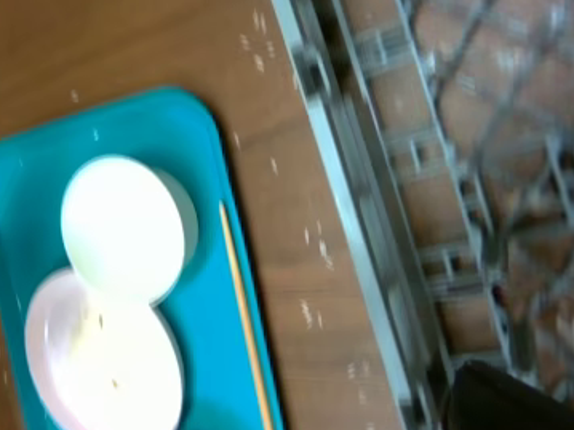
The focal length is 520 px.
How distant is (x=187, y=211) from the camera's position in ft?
1.272

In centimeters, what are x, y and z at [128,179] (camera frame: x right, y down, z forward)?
(-12.1, -2.7, 38.2)

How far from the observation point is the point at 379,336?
0.276 metres

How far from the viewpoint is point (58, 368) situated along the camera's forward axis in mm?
502

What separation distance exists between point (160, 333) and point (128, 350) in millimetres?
40

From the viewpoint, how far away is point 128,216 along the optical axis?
40.2 cm

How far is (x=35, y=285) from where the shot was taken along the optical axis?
1.648ft

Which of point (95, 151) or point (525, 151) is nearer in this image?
point (525, 151)

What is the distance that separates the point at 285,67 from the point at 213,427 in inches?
12.06

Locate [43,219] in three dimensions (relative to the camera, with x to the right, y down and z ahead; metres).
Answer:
(-0.239, 0.005, 0.481)

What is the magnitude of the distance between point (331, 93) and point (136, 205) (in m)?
0.186

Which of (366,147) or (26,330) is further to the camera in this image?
(26,330)

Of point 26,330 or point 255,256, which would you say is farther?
point 26,330

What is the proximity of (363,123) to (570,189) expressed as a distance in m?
0.118

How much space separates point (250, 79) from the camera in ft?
1.264

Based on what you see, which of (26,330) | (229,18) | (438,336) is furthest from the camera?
(26,330)

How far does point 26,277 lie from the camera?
19.89 inches

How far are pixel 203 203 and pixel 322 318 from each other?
127 millimetres

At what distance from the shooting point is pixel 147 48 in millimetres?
411

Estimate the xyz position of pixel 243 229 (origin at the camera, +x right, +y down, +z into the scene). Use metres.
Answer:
(-0.035, 0.011, 0.409)

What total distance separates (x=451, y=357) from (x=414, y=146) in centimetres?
13.8

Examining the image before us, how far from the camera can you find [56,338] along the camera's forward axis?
0.495m

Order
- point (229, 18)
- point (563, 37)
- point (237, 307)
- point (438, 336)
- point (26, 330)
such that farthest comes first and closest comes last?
point (26, 330)
point (237, 307)
point (229, 18)
point (438, 336)
point (563, 37)
